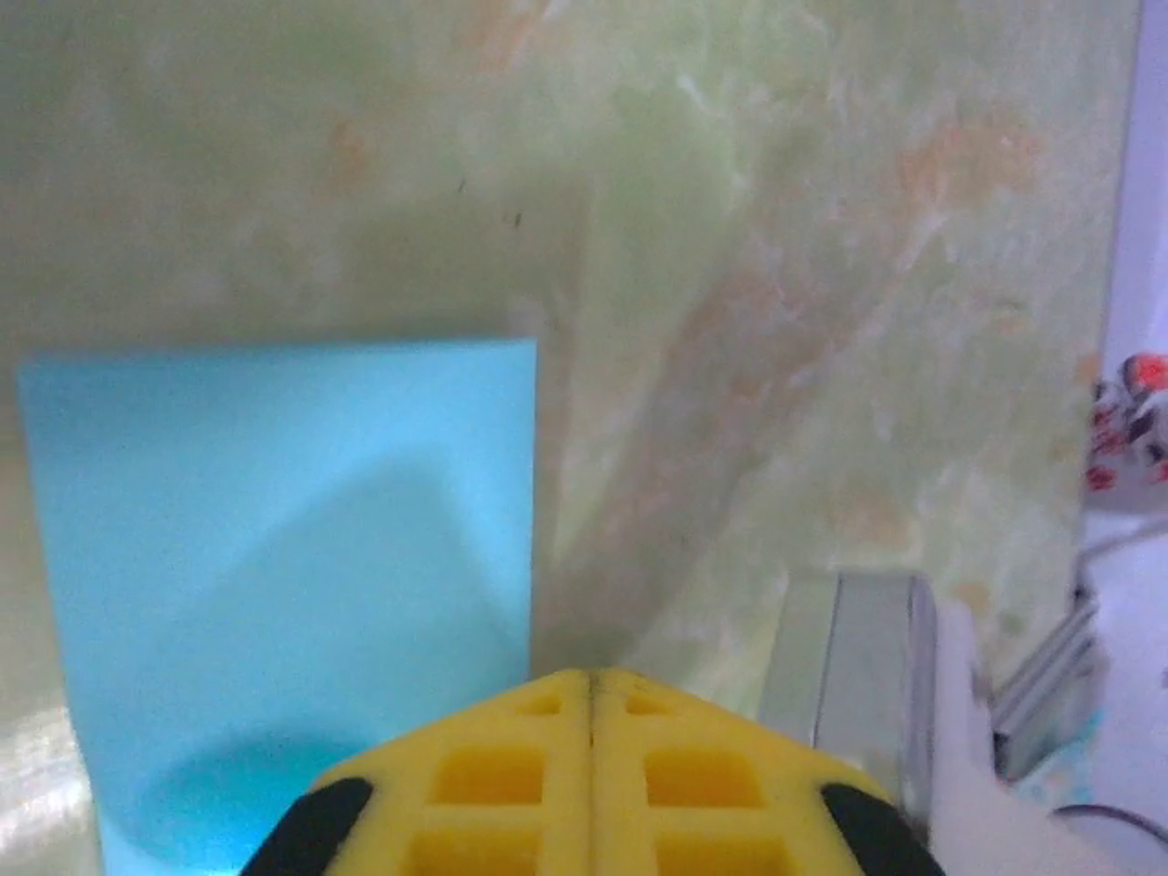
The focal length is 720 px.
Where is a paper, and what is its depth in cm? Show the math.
Pixel: (285, 533)
Endpoints: (57, 618), (527, 599)
Apparent size = √((527 - 57)² + (618 - 599)²) = 470 px
True size ≈ 10.3 cm
Depth = focal length × true size / apparent size = 720 × 10.3 / 470 = 15.8 cm
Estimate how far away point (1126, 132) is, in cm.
49.5
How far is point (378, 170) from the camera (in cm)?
14.9
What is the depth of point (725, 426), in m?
0.240
